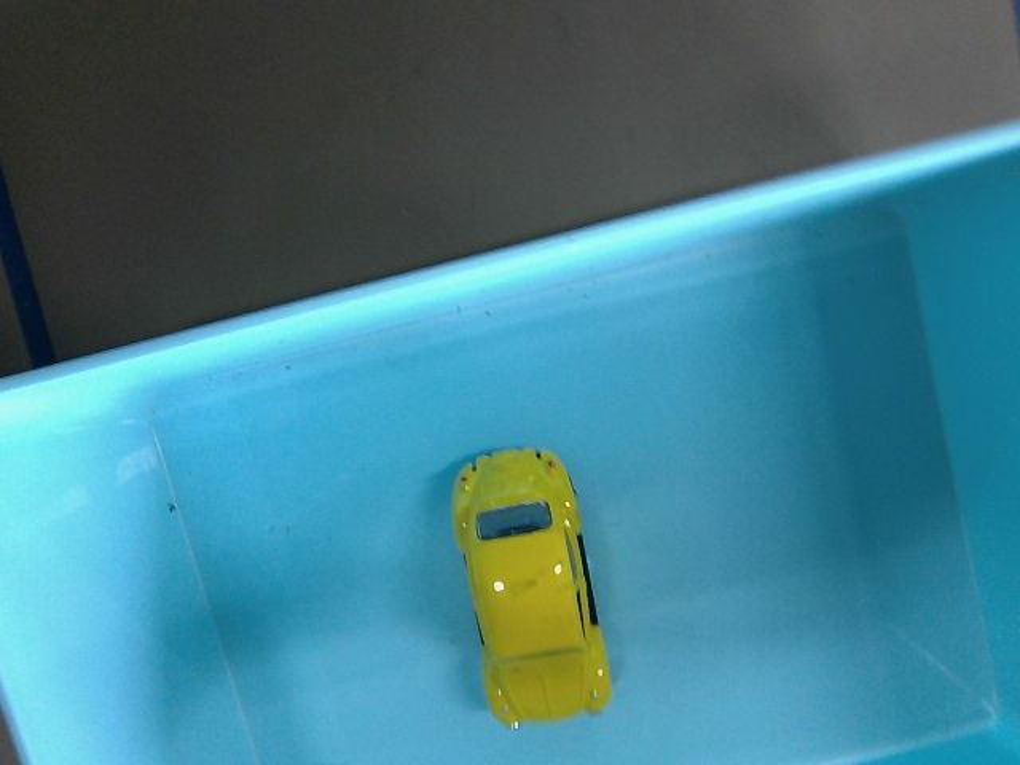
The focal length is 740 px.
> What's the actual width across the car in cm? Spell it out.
Four centimetres.
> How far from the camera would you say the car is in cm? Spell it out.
Twenty-five centimetres.
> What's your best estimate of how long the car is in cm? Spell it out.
Ten centimetres.
